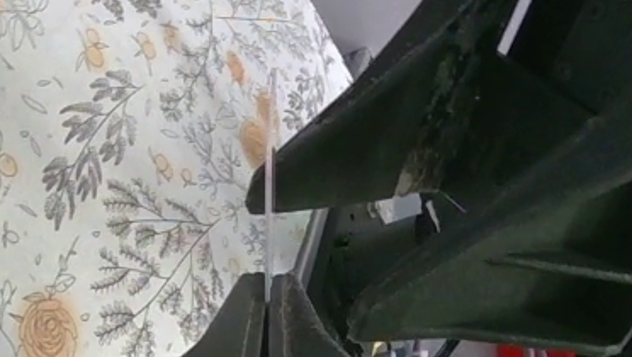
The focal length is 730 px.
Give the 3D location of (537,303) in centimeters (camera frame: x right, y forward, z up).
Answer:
(5.7, 19.2, -3.3)

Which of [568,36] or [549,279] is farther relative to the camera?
[568,36]

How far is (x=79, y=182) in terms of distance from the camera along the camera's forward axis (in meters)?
0.30

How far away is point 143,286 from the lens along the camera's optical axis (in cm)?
31.6

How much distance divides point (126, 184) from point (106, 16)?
91mm

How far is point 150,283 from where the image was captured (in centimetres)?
32.2

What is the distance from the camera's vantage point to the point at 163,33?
40.5 cm

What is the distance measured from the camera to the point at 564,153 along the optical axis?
17.0 cm

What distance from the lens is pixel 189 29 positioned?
431mm

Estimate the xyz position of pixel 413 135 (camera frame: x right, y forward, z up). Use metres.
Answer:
(0.029, 0.220, 0.013)

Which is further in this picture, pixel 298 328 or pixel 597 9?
pixel 597 9

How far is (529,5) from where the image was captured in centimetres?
22.4

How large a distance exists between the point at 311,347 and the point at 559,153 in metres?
0.10

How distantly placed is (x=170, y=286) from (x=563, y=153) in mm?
211

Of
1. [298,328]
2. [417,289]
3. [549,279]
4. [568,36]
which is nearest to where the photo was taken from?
[298,328]

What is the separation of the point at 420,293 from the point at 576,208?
0.04m

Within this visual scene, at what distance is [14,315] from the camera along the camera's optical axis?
0.25 metres

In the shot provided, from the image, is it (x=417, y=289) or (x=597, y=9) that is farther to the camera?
(x=597, y=9)

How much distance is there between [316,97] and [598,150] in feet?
1.37

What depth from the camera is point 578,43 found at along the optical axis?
208mm

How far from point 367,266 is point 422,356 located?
133 millimetres

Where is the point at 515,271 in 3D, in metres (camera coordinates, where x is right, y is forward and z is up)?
(0.048, 0.180, -0.023)

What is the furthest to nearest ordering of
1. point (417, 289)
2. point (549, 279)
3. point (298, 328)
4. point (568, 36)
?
1. point (568, 36)
2. point (549, 279)
3. point (417, 289)
4. point (298, 328)
